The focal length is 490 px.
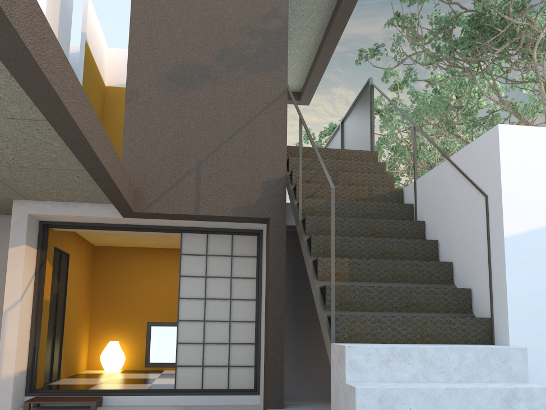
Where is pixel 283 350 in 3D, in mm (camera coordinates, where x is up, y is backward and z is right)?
(-1506, -5004, 113)

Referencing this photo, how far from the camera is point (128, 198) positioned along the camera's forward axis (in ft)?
15.6

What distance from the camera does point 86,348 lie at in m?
7.88

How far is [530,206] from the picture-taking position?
3376 millimetres

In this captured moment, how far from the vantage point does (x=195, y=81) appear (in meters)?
5.57

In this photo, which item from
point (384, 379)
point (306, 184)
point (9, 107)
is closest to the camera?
point (384, 379)

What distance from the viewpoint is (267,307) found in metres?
5.21

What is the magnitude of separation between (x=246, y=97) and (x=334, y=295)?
3049 mm

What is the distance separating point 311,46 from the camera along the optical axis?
8062mm

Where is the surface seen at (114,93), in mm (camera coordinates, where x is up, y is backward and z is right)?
(1969, -9066, -2816)

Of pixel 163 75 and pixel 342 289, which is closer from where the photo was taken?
pixel 342 289

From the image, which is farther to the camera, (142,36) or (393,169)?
(393,169)

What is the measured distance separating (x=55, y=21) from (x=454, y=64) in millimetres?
4997

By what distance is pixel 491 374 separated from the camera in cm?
290

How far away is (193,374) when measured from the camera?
556 cm

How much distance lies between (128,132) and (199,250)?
5.16ft

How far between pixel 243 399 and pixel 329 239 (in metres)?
2.50

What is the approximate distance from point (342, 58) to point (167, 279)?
44.4ft

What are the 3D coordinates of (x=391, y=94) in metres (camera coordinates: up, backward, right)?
(4.03, -18.67, 4.36)

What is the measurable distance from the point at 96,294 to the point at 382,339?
6233 millimetres

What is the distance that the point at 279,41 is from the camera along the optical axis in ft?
19.1

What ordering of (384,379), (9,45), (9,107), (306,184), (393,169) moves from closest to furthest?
(9,45) < (384,379) < (9,107) < (306,184) < (393,169)
